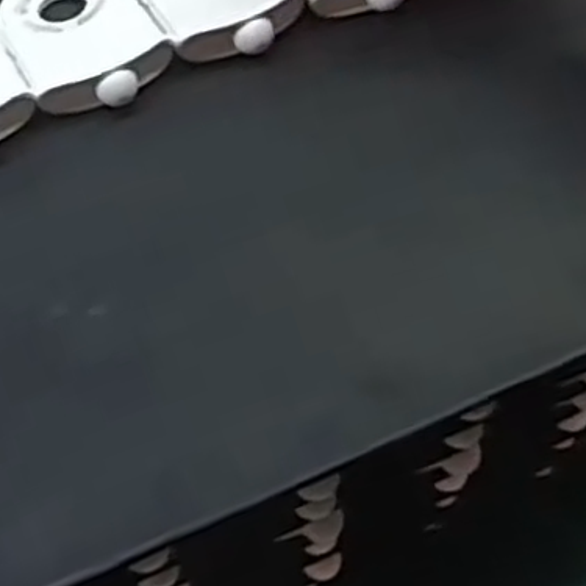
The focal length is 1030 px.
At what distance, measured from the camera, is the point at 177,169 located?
38.6 centimetres

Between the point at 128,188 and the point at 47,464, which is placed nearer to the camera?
the point at 47,464

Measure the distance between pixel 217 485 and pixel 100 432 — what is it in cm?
4.4

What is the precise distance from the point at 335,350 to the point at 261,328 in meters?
0.026

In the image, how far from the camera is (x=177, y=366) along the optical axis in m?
0.349

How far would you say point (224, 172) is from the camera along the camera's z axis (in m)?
0.385

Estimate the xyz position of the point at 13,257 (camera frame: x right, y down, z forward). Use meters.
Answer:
(-0.102, -0.013, 0.373)

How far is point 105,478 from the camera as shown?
336mm

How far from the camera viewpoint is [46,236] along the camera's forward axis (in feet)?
1.232

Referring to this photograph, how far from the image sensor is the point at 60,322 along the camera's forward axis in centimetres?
35.9

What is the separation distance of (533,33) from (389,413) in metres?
0.182

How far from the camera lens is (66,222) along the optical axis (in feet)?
1.237

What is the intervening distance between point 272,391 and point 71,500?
0.241 ft

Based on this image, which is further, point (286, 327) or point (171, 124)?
point (171, 124)

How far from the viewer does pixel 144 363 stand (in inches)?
13.80

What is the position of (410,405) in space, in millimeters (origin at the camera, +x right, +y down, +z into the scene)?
(38, 36, 338)

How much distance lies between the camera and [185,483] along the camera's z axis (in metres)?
0.334

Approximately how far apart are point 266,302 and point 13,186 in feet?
0.366

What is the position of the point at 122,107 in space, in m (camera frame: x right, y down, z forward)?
(-0.068, -0.074, 0.402)

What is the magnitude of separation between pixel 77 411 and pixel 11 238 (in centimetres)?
7.4
